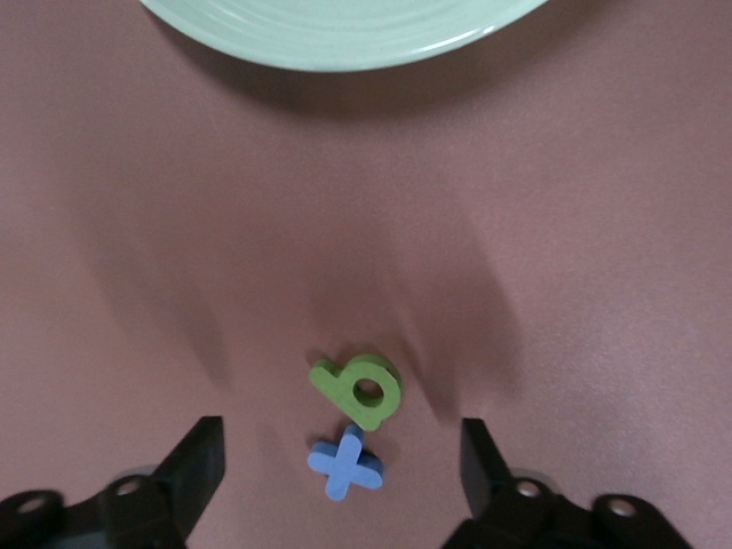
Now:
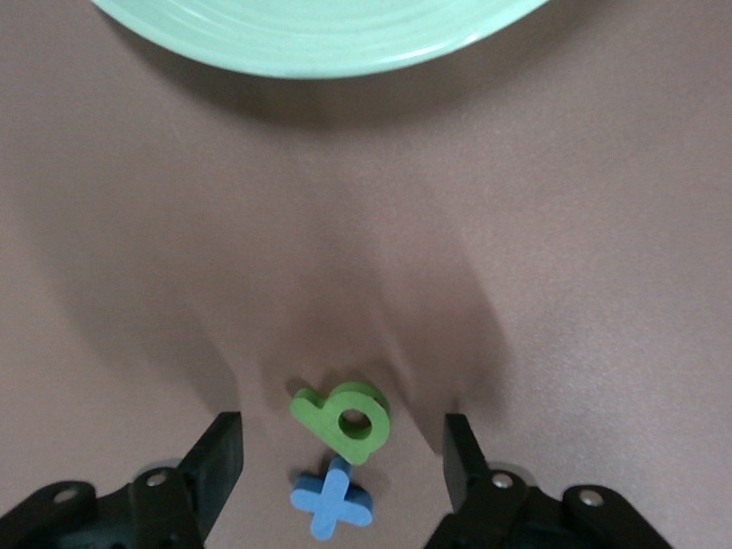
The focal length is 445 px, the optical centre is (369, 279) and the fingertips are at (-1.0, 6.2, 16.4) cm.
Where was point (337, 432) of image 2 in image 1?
[352, 400]
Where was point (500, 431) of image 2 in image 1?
[504, 405]
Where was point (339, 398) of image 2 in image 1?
[354, 368]
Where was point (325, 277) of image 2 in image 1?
[344, 256]
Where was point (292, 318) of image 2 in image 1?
[312, 294]
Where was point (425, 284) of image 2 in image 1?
[436, 264]
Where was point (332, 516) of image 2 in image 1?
[345, 478]
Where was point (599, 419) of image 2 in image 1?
[600, 396]
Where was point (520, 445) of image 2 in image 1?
[524, 419]
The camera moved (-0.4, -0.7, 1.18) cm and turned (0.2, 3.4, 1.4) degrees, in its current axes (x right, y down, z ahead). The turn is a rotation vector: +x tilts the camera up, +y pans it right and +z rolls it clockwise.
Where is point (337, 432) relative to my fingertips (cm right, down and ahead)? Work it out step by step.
Same point in image 1: (352, 400)
Lens distortion: small
Corrected for the turn = (352, 400) rotated by (-0.2, -3.4, -1.4) degrees = (328, 403)
Parallax in y = 403 - 432 = -29 px
Pixels from centre = 403 - 279 = 124 px
Depth = (focal length · move down - pixels from centre · move ahead) / parallax = (445 · (-0.7) - 124 · 1.18) / (-29) = (-311.5 - 146.32) / (-29) = -457.82 / (-29) = 15.8 cm
Right of the camera = (x - centre x) · depth / focal length = (337 - 369) · 15.8 / 445 = -1.1 cm
Down from the camera = (y - centre y) · depth / focal length = (432 - 279) · 15.8 / 445 = 5.4 cm
Offset = (right, down, depth) - fingertips = (-1.1, 5.4, 15.8) - (-1.0, 6.2, 16.4) = (-0.1, -0.8, -0.6) cm
If I closed now, would that point be between the fingertips? yes
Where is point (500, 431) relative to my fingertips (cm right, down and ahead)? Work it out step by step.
Same point in image 1: (504, 405)
Lens distortion: small
Corrected for the turn = (504, 405) rotated by (-0.2, -3.4, -1.4) degrees = (479, 402)
Parallax in y = 402 - 431 = -29 px
Pixels from centre = 402 - 279 = 123 px
Depth = (focal length · move down - pixels from centre · move ahead) / parallax = (445 · (-0.7) - 123 · 1.18) / (-29) = (-311.5 - 145.14) / (-29) = -456.64 / (-29) = 15.7 cm
Right of the camera = (x - centre x) · depth / focal length = (500 - 369) · 15.7 / 445 = 4.6 cm
Down from the camera = (y - centre y) · depth / focal length = (431 - 279) · 15.7 / 445 = 5.4 cm
Offset = (right, down, depth) - fingertips = (4.6, 5.4, 15.7) - (-1.0, 6.2, 16.4) = (5.6, -0.8, -0.7) cm
If I closed now, would that point be between the fingertips? no
